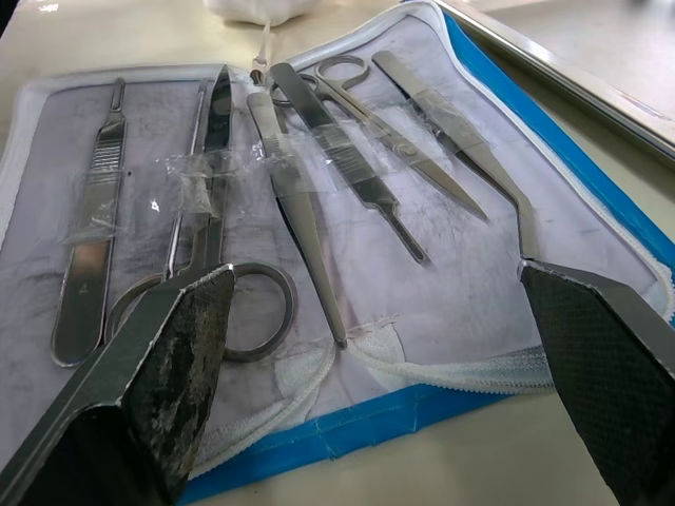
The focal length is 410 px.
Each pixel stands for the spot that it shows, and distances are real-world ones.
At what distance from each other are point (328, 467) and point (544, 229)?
0.080m

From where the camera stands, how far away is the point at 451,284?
10.2 centimetres

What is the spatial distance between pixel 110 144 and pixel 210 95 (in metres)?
0.043

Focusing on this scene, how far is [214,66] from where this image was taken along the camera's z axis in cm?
17.7

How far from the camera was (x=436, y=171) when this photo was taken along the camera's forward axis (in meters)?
0.127

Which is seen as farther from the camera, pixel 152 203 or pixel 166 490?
pixel 152 203

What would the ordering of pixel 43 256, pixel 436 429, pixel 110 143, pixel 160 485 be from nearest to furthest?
pixel 160 485 < pixel 436 429 < pixel 43 256 < pixel 110 143

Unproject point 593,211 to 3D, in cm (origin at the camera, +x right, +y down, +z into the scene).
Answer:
(7.0, -1.1, 11.2)

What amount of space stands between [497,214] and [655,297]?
0.041 m

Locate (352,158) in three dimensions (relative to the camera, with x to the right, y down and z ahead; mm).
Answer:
(5, -29, 133)

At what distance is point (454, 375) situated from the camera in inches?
3.44

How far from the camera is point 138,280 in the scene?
0.106 meters

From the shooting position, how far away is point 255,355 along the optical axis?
9.3 cm

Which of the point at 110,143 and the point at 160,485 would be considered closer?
the point at 160,485

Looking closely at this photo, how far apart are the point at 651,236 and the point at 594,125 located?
62 mm

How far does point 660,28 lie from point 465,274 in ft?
0.662

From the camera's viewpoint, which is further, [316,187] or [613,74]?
[613,74]

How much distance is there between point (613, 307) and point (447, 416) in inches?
1.46

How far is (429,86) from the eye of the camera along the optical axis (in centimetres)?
15.9

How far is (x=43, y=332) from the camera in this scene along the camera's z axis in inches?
3.85

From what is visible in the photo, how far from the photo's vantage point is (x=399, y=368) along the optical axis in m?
0.090

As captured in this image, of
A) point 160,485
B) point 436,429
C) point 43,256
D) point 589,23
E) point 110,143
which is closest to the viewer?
point 160,485

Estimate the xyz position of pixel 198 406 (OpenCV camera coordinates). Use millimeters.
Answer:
(-25, 29, 75)
